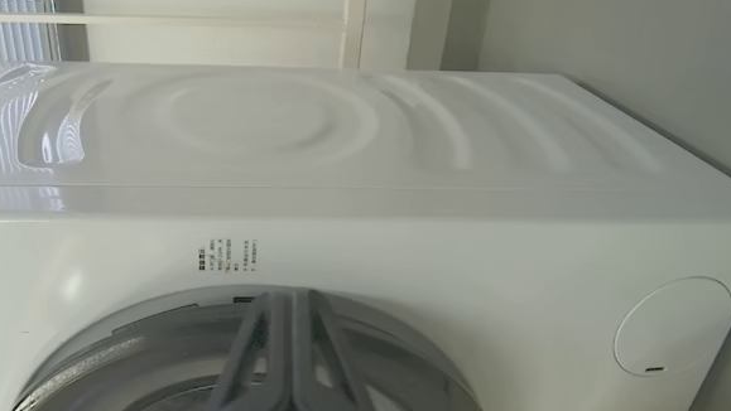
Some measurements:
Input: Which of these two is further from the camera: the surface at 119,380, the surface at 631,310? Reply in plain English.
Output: Ranking the surface at 119,380 and the surface at 631,310 by depth, the farther comes out as the surface at 631,310.
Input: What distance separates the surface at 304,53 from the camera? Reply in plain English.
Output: The picture puts the surface at 304,53 at a depth of 1184 millimeters.
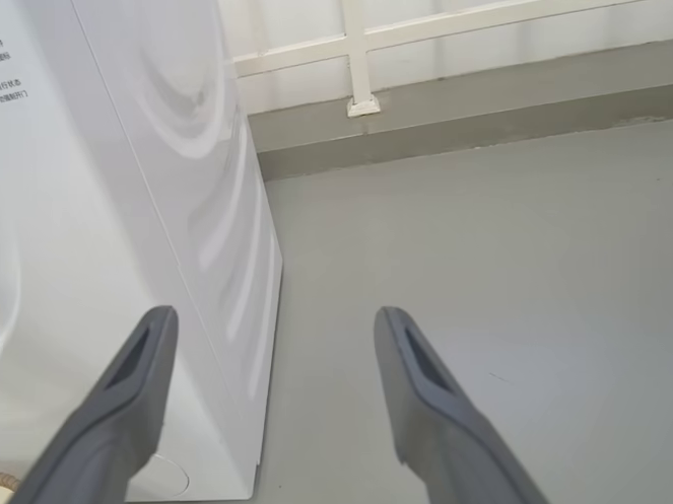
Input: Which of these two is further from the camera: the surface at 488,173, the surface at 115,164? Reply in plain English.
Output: Ranking the surface at 488,173 and the surface at 115,164 by depth, the farther comes out as the surface at 488,173.
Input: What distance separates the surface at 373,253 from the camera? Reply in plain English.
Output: The picture puts the surface at 373,253 at a depth of 791 millimeters.
